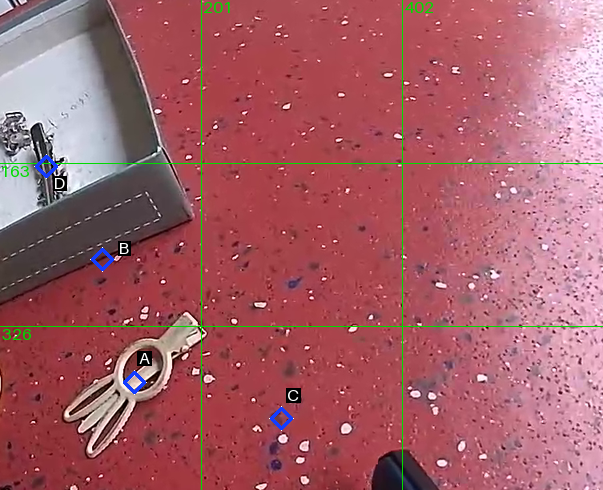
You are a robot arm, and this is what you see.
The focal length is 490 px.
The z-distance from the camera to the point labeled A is 14.5 centimetres.
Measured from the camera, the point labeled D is 20.0 centimetres away.
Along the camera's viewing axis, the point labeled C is 13.9 centimetres out.
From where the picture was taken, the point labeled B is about 18.0 centimetres away.
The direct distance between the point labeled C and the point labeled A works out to 4.8 centimetres.
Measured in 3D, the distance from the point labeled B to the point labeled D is 6.0 centimetres.
